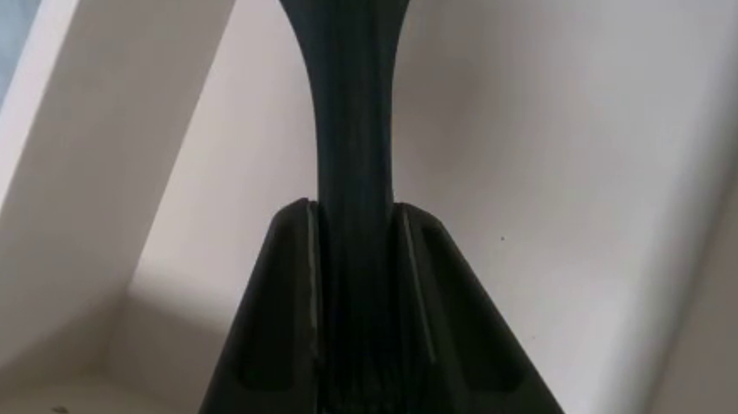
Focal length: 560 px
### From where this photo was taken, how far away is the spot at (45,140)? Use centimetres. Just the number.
24.6

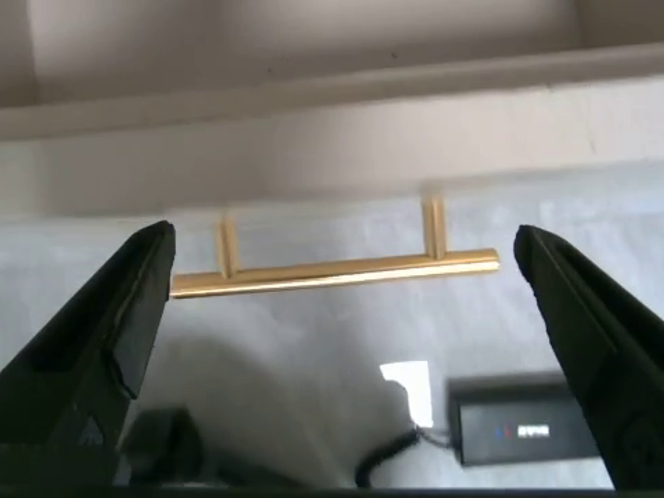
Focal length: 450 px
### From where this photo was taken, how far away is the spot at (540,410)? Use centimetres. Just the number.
65.0

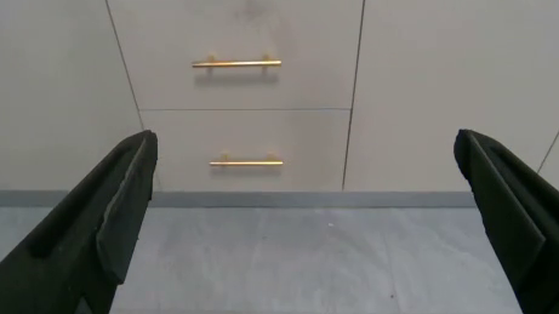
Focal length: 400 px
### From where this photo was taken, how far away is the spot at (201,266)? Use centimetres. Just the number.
88.6

